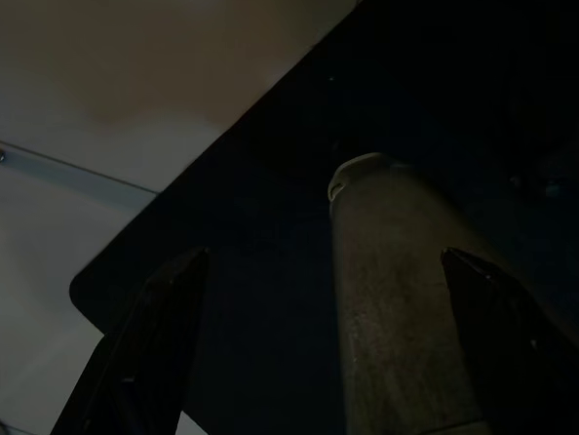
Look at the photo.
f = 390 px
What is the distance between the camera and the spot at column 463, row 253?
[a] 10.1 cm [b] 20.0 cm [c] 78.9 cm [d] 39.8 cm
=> a
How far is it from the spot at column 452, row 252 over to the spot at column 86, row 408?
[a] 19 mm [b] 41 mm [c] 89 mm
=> c
